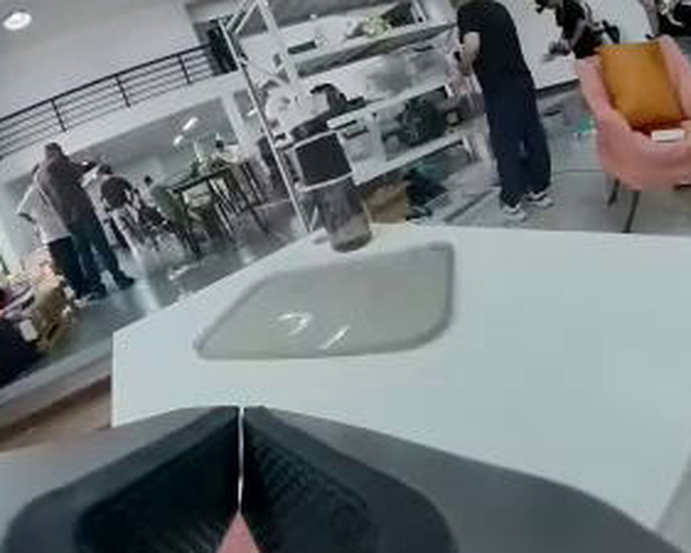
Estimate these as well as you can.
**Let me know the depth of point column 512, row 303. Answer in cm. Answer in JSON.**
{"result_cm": 39.5}

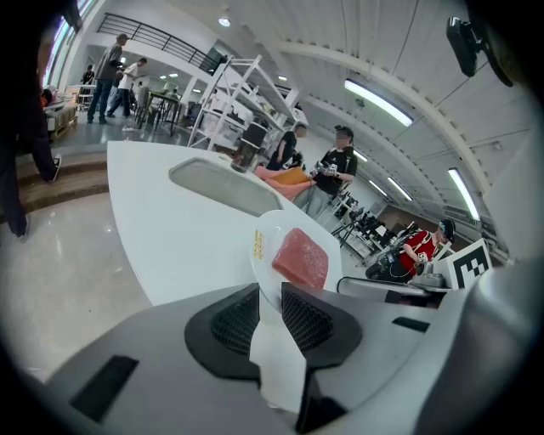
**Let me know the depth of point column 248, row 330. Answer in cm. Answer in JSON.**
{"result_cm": 8.5}

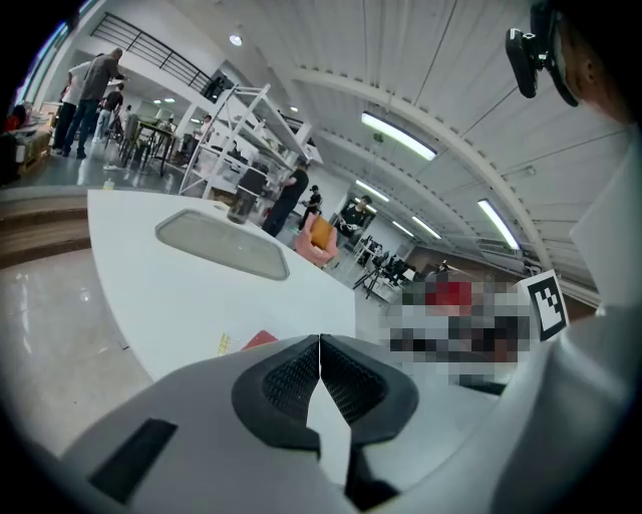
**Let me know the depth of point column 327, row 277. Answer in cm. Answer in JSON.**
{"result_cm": 60.4}

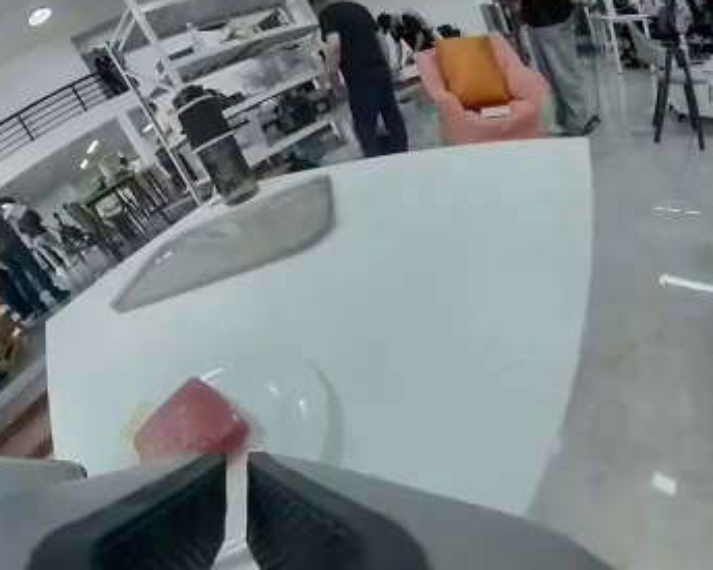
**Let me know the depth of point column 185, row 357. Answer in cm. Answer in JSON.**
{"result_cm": 23.6}

